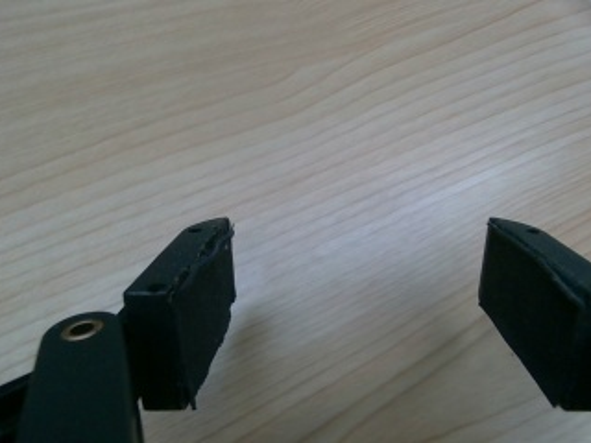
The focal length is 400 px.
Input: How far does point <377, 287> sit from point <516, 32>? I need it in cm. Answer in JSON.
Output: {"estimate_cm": 14.0}
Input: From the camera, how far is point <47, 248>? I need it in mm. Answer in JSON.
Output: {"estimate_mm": 130}
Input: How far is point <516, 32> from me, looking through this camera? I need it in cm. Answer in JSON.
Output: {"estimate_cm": 17.4}
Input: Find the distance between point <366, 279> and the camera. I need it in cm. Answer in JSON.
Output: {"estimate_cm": 12.1}
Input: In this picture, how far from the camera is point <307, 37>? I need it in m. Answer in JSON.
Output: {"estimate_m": 0.176}
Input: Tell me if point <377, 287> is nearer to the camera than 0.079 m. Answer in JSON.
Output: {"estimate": false}
